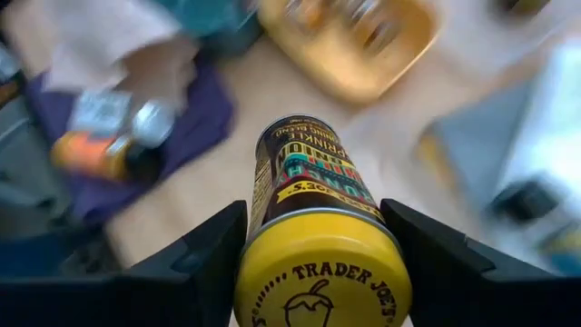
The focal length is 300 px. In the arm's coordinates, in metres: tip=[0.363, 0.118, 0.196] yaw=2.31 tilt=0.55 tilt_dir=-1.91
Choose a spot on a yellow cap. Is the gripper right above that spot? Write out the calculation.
Yellow cap: at (320, 272)
Going straight down, the gripper lands at: (317, 214)
Error right in the image ≈ 0.008 m
Error up in the image ≈ -0.012 m
Image right, in the arm's axes = (cos(yaw), sin(yaw)) = (cos(2.31), sin(2.31)) = (-0.674, 0.739)
Image up, in the arm's axes = (-sin(yaw), cos(yaw)) = (-0.739, -0.674)
Move = error right × image right + error up × image up = 0.008 × (-0.674, 0.739) + (-0.012) × (-0.739, -0.674) = (0.003, 0.014) m
Goal = tip + move = (0.363, 0.118) + (0.003, 0.014) = (0.366, 0.132) m
Distance to move = √(0.003² + 0.014²) = 0.014 m
Lined up (within 0.02 m)? 0.014 < 0.02, so yes
